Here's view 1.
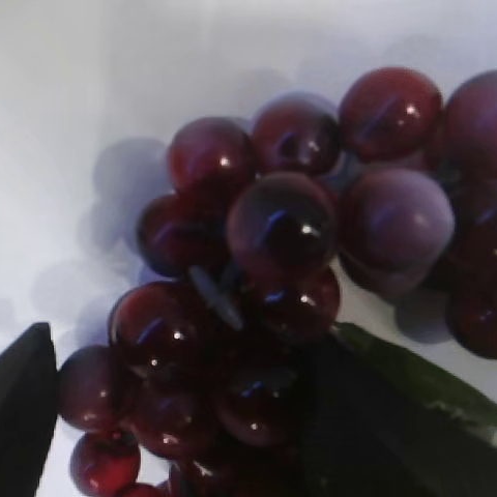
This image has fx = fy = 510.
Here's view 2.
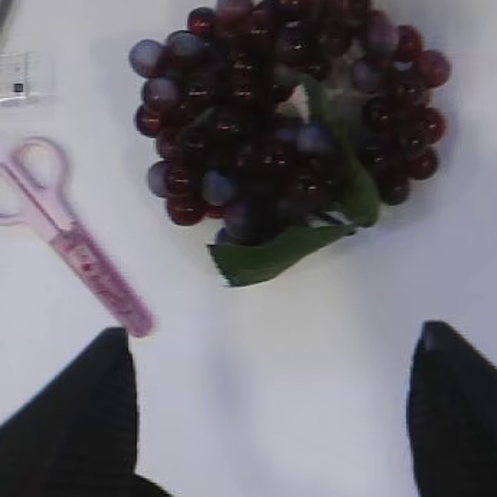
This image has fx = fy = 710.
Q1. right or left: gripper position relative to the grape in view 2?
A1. right

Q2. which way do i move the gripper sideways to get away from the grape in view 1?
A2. left

